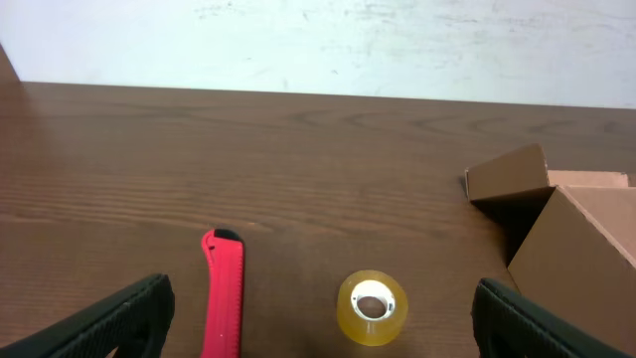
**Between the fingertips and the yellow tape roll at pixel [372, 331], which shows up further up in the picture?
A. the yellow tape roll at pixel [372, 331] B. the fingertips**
B.

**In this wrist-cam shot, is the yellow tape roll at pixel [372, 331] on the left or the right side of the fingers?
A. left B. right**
B.

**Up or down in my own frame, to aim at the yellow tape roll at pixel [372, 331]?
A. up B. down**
B.

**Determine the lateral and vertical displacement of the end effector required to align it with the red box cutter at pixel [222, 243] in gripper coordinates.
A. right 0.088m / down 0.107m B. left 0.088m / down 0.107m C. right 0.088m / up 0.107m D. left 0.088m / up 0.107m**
B.

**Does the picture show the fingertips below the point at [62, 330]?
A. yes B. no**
B.

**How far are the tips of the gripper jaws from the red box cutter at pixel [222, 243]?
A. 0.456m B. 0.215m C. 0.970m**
B.

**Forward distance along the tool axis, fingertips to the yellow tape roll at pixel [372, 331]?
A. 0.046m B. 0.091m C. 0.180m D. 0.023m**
B.

